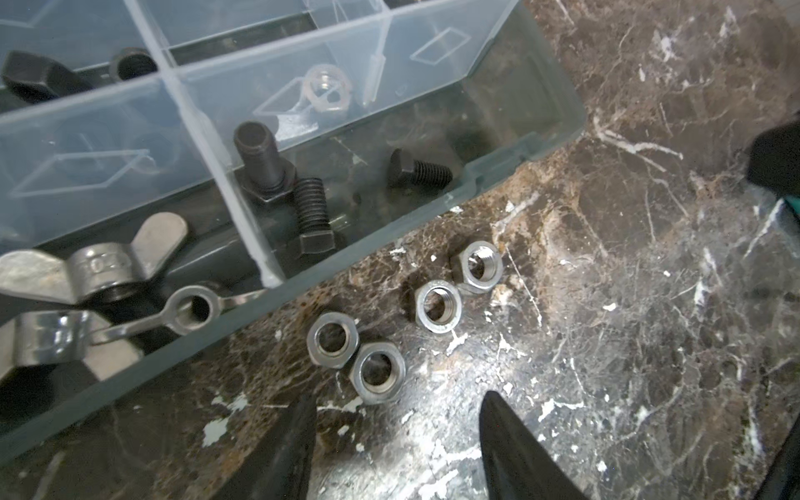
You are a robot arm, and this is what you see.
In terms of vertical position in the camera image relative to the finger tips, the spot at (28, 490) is further down.
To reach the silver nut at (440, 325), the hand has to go right.
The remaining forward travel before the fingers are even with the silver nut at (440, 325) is 4.1 cm.
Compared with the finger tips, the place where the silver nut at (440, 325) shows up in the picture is higher.
